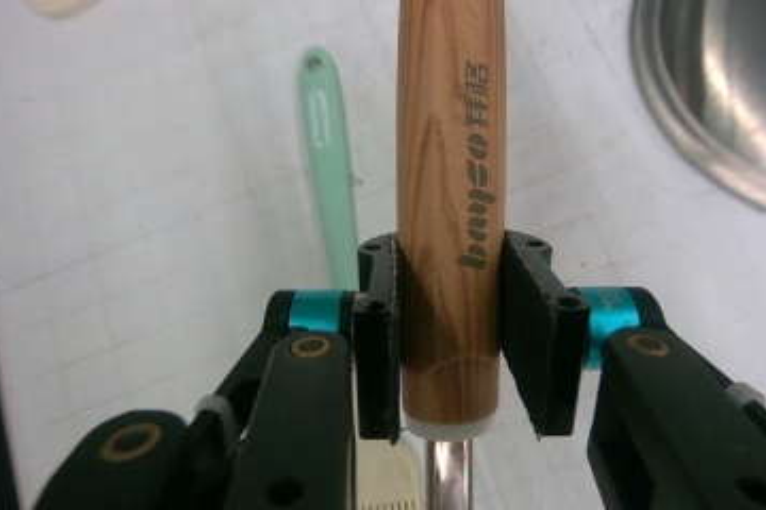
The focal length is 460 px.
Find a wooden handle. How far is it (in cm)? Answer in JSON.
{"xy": [450, 130], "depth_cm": 9.3}
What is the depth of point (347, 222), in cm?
17.6
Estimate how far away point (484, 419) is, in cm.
9.5
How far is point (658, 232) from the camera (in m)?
0.167
